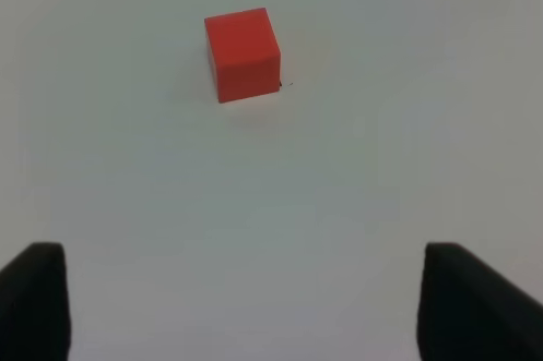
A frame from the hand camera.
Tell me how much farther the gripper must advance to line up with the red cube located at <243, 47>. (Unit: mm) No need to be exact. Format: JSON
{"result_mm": 282}

